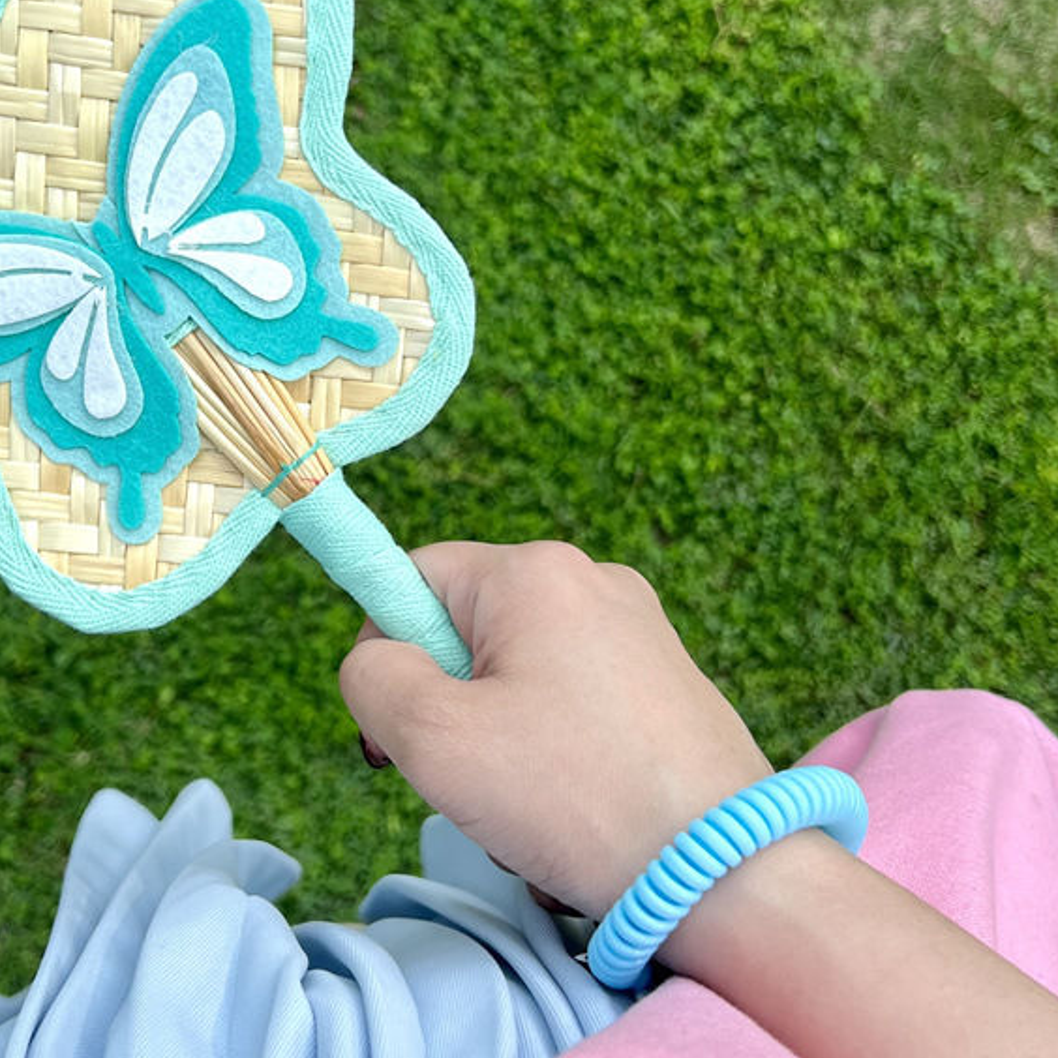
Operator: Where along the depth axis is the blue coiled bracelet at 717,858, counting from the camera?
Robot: 0.371 metres
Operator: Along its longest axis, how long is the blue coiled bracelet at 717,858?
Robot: 0.064 metres
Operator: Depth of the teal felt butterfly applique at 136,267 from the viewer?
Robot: 0.462 metres
